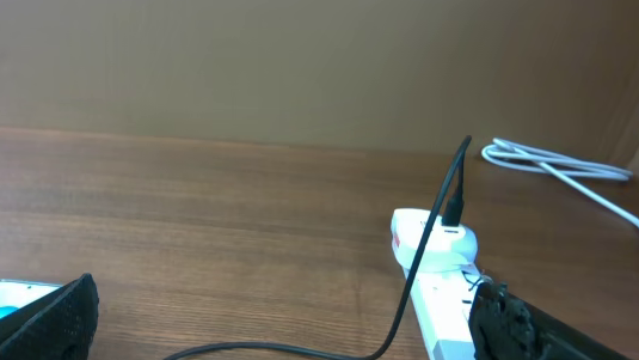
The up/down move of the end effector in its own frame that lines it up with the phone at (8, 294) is 16 cm down.
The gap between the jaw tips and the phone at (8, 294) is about 32 cm.
